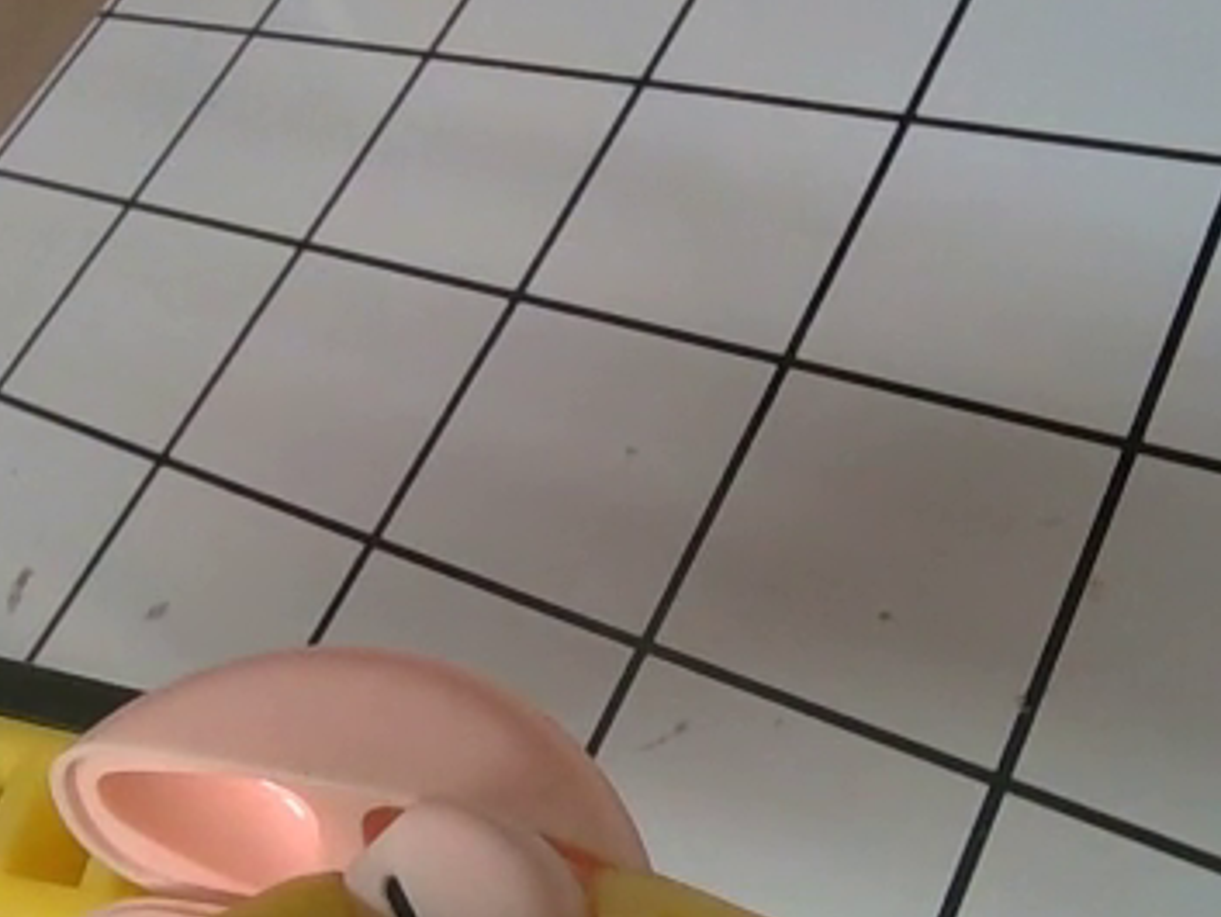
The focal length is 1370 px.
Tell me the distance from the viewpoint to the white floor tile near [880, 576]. Roughly 37.1 centimetres.
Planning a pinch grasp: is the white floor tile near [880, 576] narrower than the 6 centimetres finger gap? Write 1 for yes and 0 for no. 0
